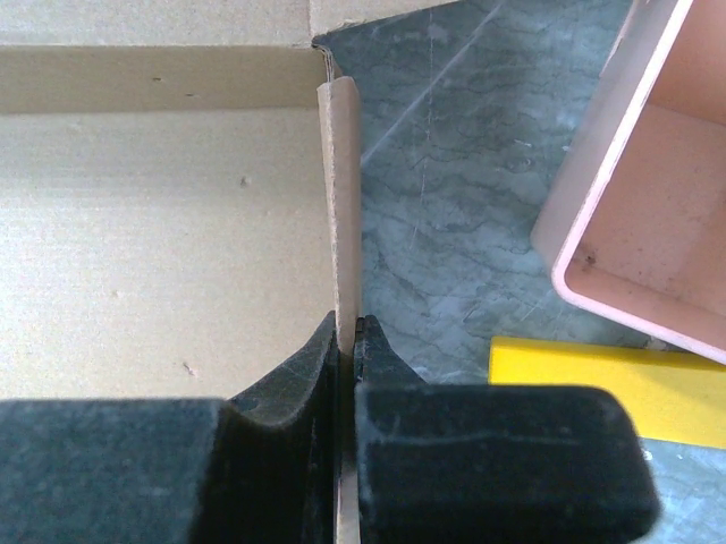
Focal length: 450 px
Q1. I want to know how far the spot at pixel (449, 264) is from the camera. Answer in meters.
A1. 0.180 meters

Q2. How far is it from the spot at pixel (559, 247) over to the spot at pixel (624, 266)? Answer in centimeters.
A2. 8.8 centimeters

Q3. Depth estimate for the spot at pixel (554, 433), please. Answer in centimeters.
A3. 3.2 centimeters

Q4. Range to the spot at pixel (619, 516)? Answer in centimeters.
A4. 2.8 centimeters

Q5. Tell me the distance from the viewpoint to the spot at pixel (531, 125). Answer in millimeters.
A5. 164 millimeters

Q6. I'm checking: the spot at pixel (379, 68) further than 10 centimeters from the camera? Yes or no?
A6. yes

